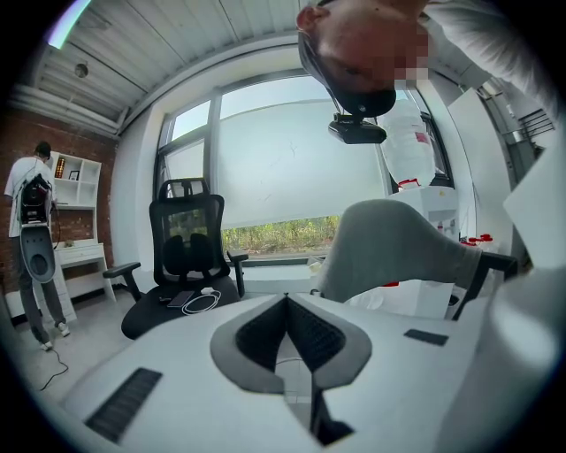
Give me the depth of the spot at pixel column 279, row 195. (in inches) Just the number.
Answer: 45.6
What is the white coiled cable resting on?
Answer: It's on the seat of the black mesh chair.
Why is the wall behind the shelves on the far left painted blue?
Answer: It isn't blue, that wall is reddish-brown brick.
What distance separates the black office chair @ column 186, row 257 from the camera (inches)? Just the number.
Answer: 28.5
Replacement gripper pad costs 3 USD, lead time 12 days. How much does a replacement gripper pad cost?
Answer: A replacement gripper pad costs 3 USD.
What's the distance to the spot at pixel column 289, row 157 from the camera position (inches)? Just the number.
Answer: 44.3
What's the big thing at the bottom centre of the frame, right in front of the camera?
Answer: It's a gripper with two dark-lined jaws on a pale body.
